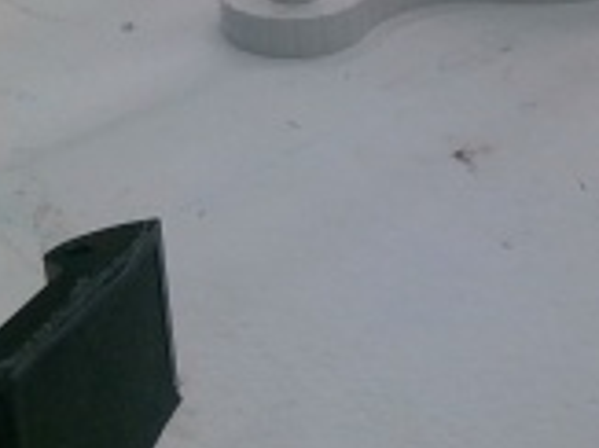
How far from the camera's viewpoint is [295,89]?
289 millimetres

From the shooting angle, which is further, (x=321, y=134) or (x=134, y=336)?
(x=321, y=134)

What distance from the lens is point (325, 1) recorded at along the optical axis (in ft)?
1.030

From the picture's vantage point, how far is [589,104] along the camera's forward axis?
0.271m

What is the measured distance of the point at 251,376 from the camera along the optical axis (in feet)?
0.619

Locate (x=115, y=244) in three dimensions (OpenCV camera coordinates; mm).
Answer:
(-22, 3, 100)

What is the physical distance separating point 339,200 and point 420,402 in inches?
3.06

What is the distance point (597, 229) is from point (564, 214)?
0.011 metres

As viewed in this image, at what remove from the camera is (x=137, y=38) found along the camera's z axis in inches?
12.85

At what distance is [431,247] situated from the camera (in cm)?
21.9

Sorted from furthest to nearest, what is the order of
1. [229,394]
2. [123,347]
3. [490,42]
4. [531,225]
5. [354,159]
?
[490,42], [354,159], [531,225], [229,394], [123,347]

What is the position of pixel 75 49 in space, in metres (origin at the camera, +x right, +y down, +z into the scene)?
(-0.084, -0.066, 0.321)

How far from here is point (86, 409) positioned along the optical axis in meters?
0.083

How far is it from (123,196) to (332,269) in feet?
0.235

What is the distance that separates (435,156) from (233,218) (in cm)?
6.8

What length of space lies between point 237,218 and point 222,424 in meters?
0.072

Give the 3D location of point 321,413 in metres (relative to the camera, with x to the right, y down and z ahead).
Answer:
(0.005, 0.043, 0.179)

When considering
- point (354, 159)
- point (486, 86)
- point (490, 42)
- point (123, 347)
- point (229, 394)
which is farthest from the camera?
point (490, 42)

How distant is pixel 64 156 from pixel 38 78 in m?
0.055

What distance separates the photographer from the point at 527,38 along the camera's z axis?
312 mm

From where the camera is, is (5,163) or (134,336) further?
(5,163)

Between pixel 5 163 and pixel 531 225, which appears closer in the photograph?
pixel 531 225

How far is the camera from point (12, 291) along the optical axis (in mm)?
217
